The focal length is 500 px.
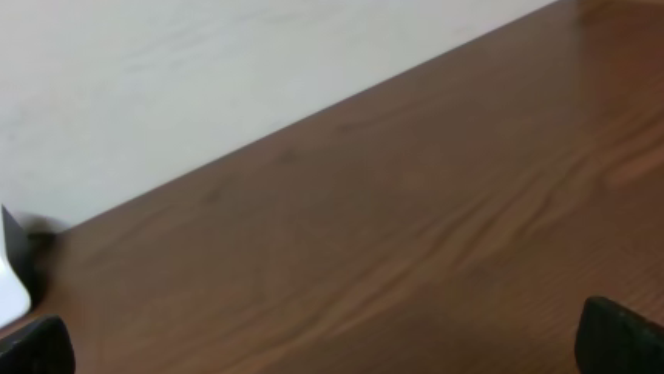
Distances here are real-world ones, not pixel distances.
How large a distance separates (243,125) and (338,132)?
4.76 inches

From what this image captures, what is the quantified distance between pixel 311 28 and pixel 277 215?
23.6cm

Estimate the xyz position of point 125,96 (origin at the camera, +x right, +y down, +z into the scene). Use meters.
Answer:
(-0.229, -0.100, 0.543)

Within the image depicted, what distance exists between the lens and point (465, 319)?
0.305 m

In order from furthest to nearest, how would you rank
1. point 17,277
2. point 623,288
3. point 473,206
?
1. point 17,277
2. point 473,206
3. point 623,288

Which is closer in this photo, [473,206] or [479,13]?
[473,206]

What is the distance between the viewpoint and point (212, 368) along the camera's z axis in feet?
1.101

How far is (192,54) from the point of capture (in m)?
0.544

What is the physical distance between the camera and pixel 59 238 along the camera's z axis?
0.569 m

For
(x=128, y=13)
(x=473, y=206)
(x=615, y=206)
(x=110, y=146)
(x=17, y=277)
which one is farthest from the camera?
(x=110, y=146)

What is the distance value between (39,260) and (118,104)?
0.192m

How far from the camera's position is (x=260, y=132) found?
60.7 cm

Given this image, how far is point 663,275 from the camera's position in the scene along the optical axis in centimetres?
28.8

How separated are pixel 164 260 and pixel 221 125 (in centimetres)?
19.1

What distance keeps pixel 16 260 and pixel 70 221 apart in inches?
4.31

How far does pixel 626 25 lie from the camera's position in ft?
1.807

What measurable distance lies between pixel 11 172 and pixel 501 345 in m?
0.531

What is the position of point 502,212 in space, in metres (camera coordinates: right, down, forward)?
(0.124, 0.018, 0.370)

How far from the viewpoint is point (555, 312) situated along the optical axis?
0.949ft

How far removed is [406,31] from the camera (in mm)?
608

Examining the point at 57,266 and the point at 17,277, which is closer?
the point at 17,277

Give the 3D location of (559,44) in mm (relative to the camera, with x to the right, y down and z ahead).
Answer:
(256, -161, 566)
